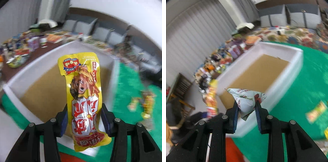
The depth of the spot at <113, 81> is 29.5 cm.
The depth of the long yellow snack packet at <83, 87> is 9.4 cm.
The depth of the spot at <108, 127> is 6.5 cm.
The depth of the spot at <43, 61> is 30.7 cm.
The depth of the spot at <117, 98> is 35.4 cm.
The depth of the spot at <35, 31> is 99.4 cm.
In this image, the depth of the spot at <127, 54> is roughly 99.9 cm.
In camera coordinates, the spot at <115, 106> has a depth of 31.7 cm.
